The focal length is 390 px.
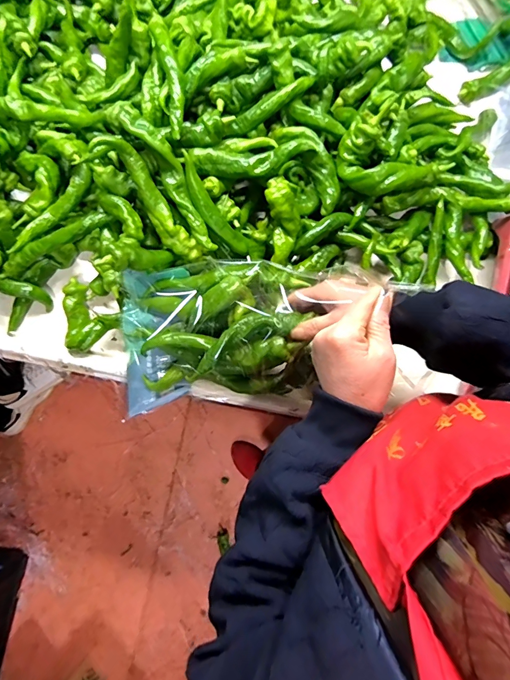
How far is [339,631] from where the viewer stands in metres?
0.23

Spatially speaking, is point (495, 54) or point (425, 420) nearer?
point (425, 420)

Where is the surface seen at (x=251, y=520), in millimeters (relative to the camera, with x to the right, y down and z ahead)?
(-3, 173, 380)

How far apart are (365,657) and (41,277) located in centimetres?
63.0

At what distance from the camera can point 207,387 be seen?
55.4 centimetres

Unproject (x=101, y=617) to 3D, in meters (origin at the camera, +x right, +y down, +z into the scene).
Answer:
(-0.495, 0.890, 1.286)

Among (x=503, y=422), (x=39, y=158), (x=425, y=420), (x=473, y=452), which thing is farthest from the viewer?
(x=39, y=158)

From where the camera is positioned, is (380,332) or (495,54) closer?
(380,332)

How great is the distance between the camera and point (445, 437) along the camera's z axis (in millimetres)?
295

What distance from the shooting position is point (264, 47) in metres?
0.52

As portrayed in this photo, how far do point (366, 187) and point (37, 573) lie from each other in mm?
1531

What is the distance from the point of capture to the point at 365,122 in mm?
495

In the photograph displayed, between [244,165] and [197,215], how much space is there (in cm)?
9.9

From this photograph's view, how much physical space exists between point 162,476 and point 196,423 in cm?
20.9

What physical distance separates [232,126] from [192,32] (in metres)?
0.19

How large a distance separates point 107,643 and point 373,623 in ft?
4.62

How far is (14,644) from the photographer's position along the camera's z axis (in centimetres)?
127.6

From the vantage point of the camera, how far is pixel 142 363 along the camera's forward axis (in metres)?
0.57

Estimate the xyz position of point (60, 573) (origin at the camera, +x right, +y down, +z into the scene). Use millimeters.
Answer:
(-634, 761, 1299)

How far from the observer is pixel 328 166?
54.0 centimetres

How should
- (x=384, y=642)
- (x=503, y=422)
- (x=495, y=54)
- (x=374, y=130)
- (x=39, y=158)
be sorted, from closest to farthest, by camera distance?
(x=384, y=642)
(x=503, y=422)
(x=374, y=130)
(x=39, y=158)
(x=495, y=54)

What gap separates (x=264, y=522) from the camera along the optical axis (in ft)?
1.17

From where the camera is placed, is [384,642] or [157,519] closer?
[384,642]
